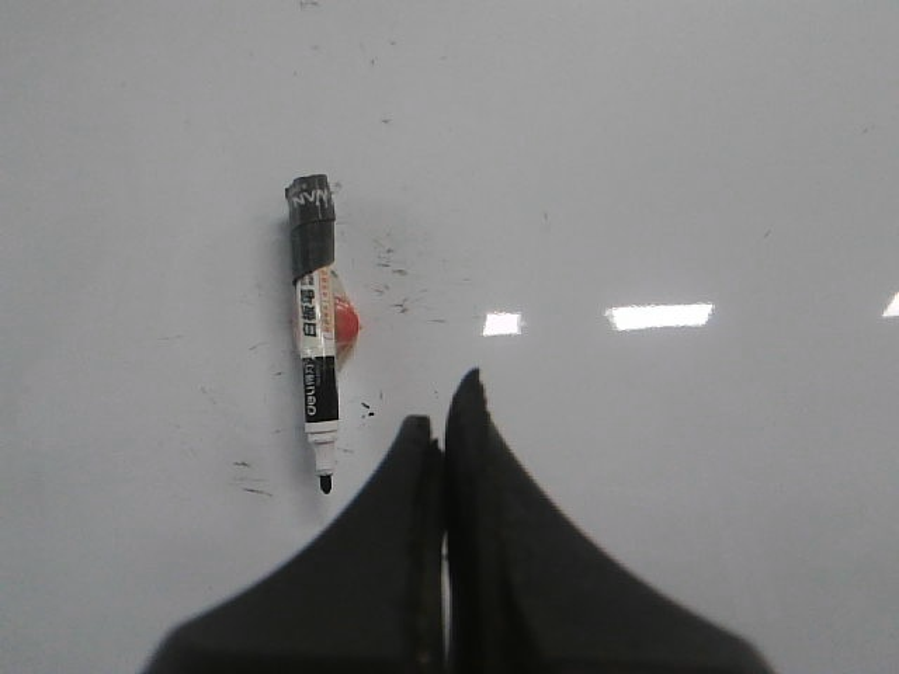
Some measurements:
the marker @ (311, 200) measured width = 1.7cm
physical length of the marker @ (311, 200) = 13.8cm
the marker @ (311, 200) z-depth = 30.2cm
